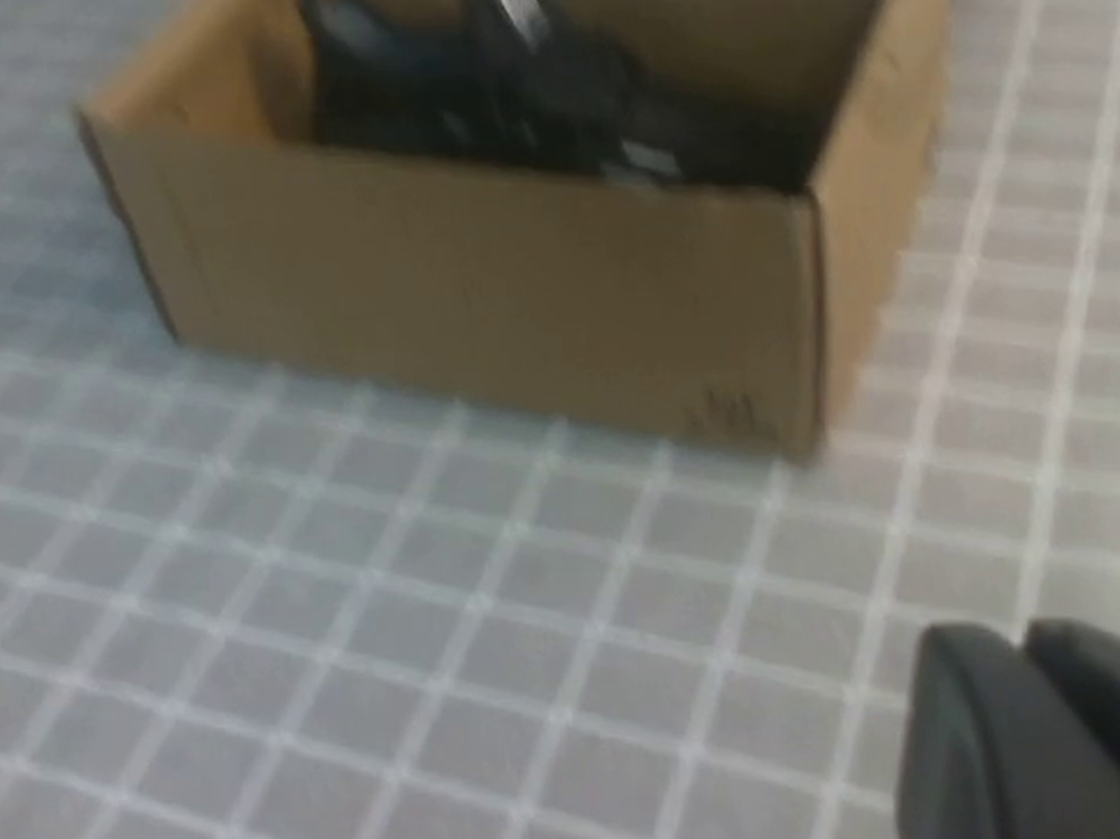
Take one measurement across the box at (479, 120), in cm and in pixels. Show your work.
Physical size ~ 35.2 cm
Edges: (130, 62), (916, 193)
Apparent size = sqrt((916 - 130)**2 + (193 - 62)**2) = 797 px
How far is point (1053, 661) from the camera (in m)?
0.108
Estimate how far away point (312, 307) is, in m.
0.620
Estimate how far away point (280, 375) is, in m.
0.660
